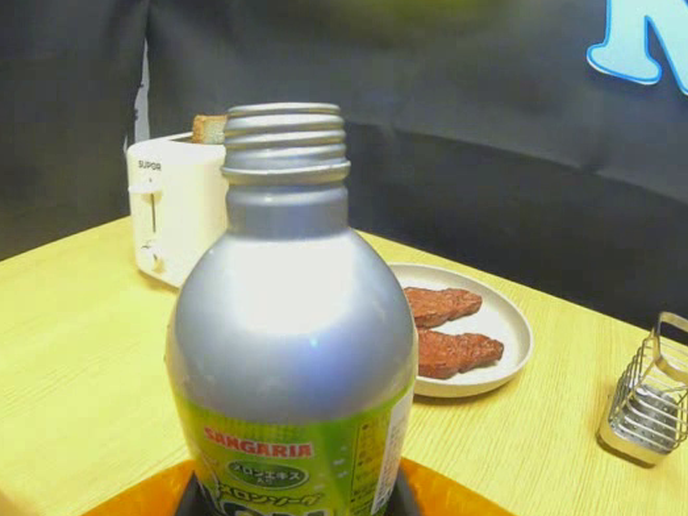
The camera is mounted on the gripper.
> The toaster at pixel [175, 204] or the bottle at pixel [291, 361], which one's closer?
bottle
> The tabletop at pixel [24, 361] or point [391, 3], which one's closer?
tabletop at pixel [24, 361]
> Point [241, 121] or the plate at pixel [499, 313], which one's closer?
point [241, 121]
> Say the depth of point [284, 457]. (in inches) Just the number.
3.2
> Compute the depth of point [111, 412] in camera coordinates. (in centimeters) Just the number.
25.6
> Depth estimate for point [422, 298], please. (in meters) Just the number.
0.381
